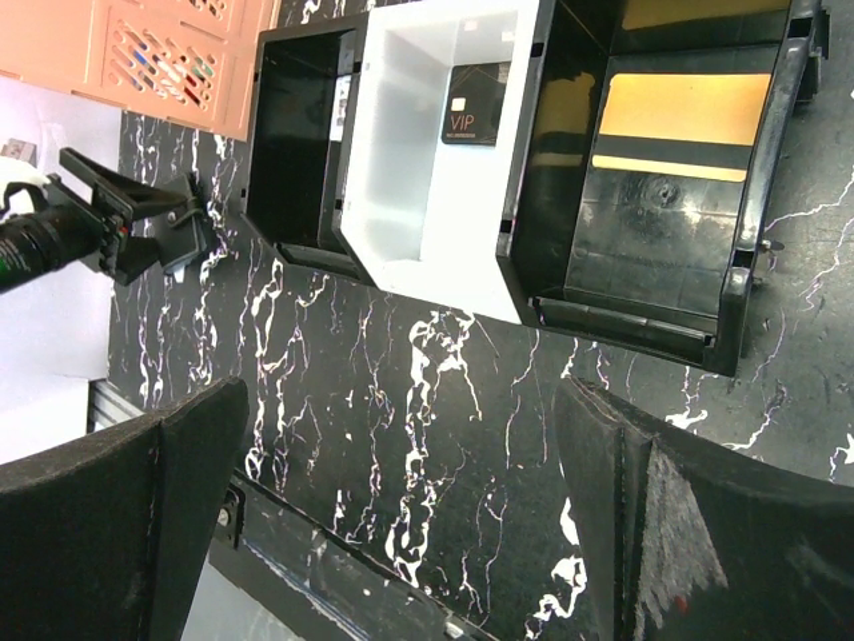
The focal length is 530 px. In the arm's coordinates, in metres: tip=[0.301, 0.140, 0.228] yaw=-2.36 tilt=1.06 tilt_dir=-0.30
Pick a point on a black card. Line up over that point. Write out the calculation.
Black card: at (478, 86)
Spot straight below the gripper: (631, 353)
Offset right in the image ≈ -0.100 m
Offset up in the image ≈ 0.184 m
Image right, in the arm's axes = (cos(yaw), sin(yaw)) = (cos(-2.36), sin(-2.36)) = (-0.710, -0.704)
Image up, in the arm's axes = (-sin(yaw), cos(yaw)) = (0.704, -0.710)
Move = offset right · image right + offset up · image up = -0.100 · (-0.710, -0.704) + 0.184 · (0.704, -0.710) = (0.201, -0.060) m
New position = tip + move = (0.301, 0.140) + (0.201, -0.060) = (0.502, 0.080) m
Length of the move = √(0.201² + (-0.060)²) = 0.210 m
Lined up to begin with (within 0.02 m)? 0.210 ≥ 0.02, so no
